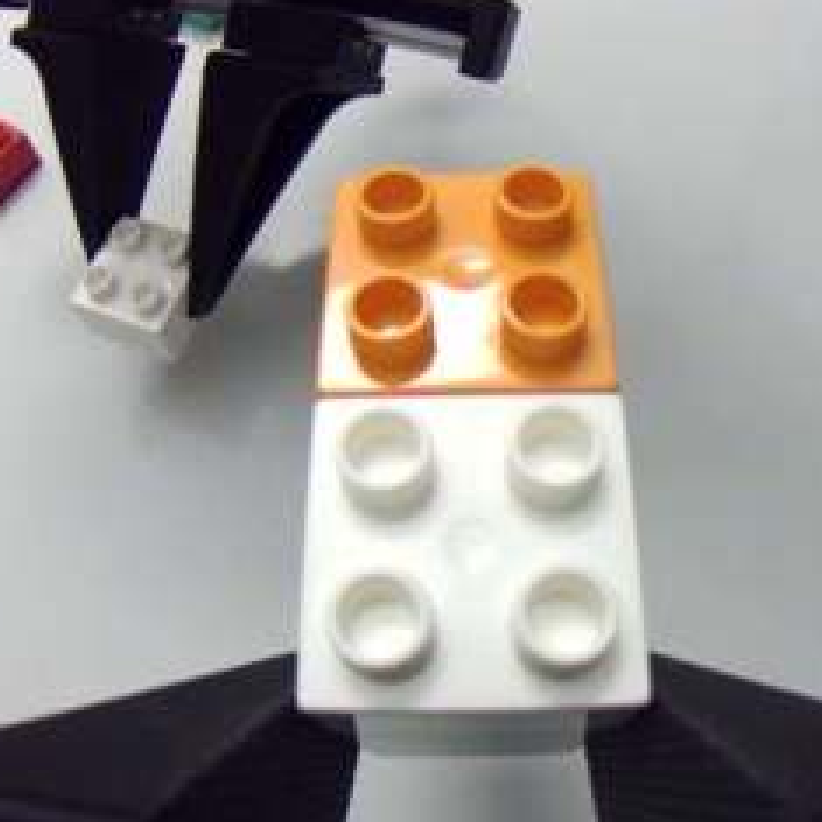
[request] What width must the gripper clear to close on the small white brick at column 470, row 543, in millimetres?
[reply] 30
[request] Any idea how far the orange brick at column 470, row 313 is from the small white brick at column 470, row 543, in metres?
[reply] 0.027
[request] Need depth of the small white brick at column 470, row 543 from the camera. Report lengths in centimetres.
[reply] 7.2
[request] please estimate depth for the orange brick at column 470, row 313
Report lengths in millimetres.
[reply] 85
